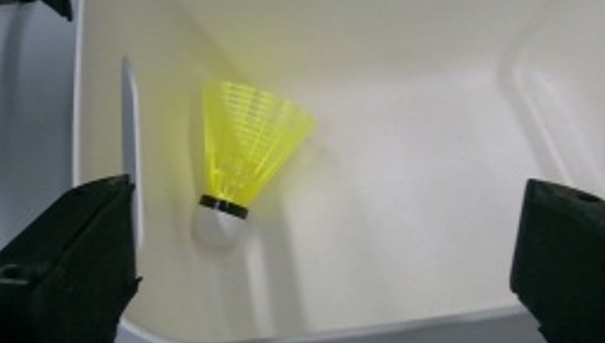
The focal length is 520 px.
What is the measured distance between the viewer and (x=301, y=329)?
0.260m

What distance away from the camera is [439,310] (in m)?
0.266

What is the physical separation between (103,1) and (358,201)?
0.169 m

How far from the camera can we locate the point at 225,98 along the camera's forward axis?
259 mm

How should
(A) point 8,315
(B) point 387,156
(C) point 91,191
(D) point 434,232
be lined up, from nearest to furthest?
(A) point 8,315 → (C) point 91,191 → (D) point 434,232 → (B) point 387,156

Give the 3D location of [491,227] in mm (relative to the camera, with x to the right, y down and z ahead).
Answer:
(103, 30, 288)

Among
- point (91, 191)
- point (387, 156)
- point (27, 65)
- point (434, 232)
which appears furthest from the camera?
point (27, 65)

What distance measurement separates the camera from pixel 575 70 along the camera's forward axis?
0.309 m

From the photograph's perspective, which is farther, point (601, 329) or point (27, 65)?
point (27, 65)

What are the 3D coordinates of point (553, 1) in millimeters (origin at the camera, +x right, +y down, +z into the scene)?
(141, -96, 297)

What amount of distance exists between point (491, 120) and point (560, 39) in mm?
59

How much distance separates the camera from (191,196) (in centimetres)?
26.2

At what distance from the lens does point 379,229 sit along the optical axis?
0.286 metres

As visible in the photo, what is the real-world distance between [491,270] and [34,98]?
294 mm

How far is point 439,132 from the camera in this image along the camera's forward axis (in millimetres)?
316

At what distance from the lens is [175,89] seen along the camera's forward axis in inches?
10.00

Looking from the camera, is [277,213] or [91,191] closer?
[91,191]

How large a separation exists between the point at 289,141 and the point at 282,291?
78 mm

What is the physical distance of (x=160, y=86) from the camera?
0.785 ft

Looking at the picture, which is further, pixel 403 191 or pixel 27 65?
pixel 27 65

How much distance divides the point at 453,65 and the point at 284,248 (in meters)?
0.159

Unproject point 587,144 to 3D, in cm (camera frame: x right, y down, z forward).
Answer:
(16.3, -1.6, 30.6)
